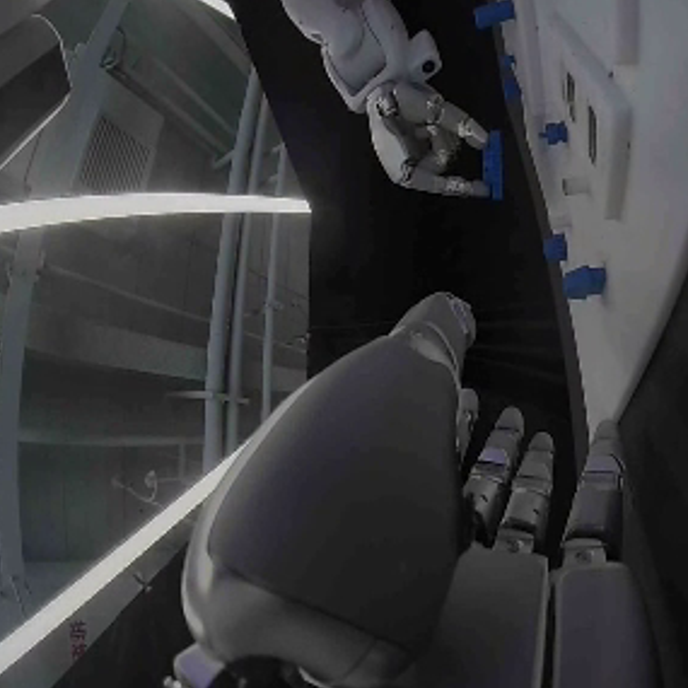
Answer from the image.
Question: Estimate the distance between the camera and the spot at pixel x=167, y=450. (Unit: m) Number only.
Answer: 2.23

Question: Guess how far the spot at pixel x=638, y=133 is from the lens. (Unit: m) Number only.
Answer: 0.07

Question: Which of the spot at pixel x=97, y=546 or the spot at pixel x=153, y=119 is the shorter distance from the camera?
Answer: spot at pixel x=97, y=546

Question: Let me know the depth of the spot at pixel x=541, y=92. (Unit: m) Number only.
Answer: 0.19

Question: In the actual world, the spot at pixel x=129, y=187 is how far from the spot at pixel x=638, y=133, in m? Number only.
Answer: 2.67

